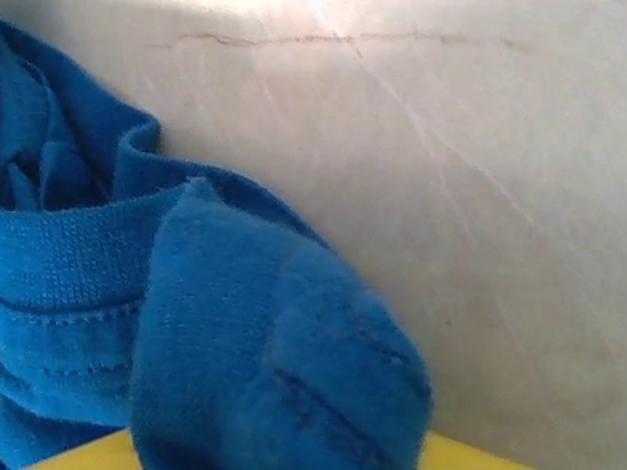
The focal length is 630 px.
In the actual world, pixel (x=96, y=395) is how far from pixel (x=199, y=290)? Somewhere around 0.040 m.
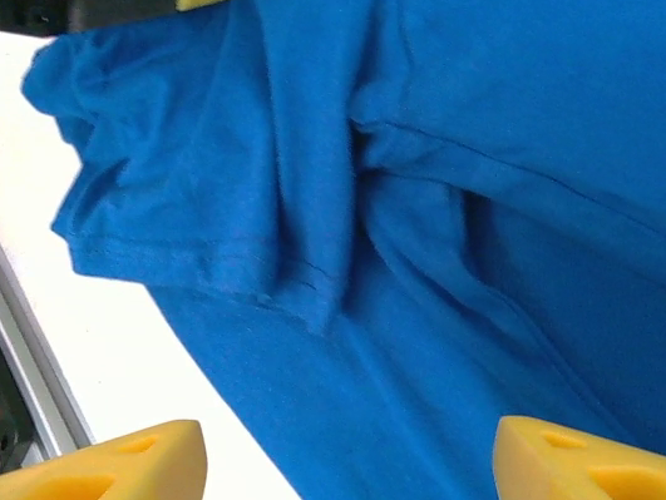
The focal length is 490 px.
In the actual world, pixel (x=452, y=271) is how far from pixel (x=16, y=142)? Somewhere around 0.321 m.
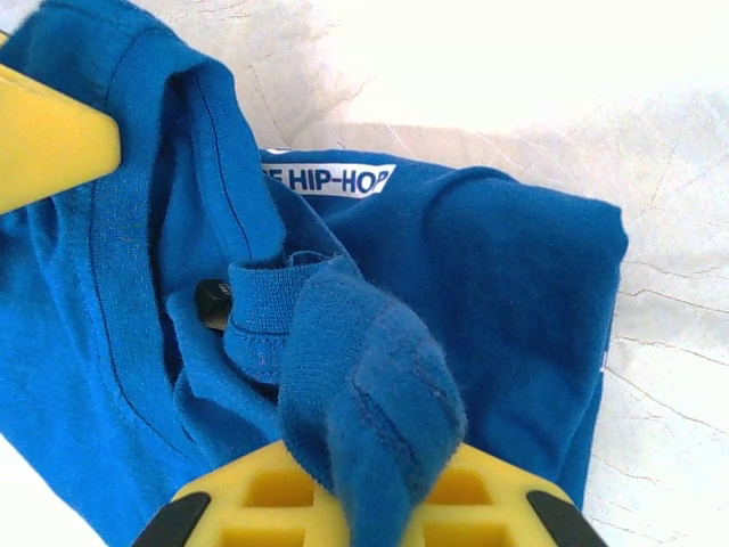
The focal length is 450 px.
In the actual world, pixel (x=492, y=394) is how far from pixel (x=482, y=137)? Somewhere around 0.094 m.
